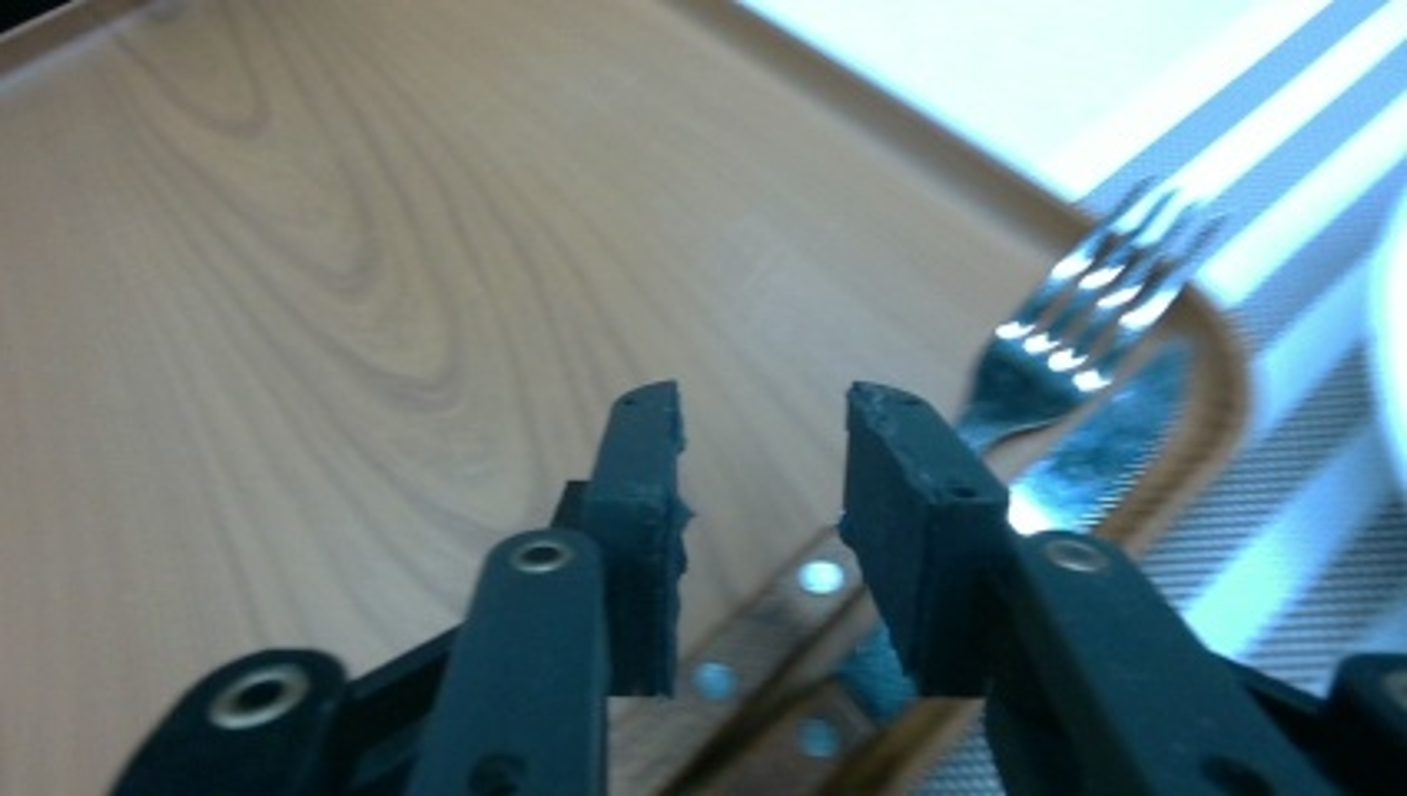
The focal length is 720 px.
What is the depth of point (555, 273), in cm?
19.1
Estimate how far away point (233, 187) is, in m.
0.223
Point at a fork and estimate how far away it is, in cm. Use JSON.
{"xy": [1073, 333], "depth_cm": 16.1}
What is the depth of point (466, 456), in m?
0.166
